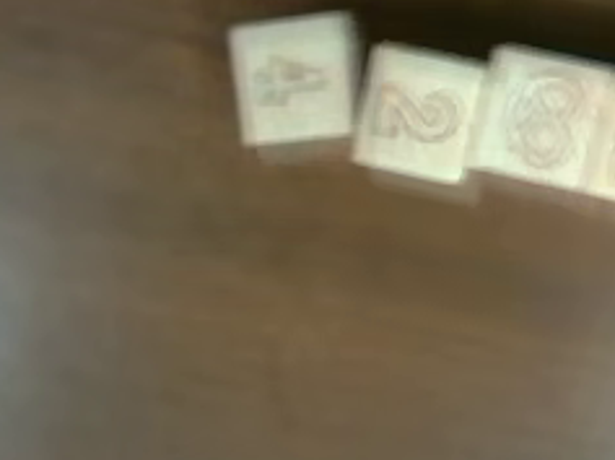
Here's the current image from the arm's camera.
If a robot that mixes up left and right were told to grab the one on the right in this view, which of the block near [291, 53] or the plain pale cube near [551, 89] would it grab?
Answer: The block.
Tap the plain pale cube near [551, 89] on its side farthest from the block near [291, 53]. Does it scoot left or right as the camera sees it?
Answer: Left.
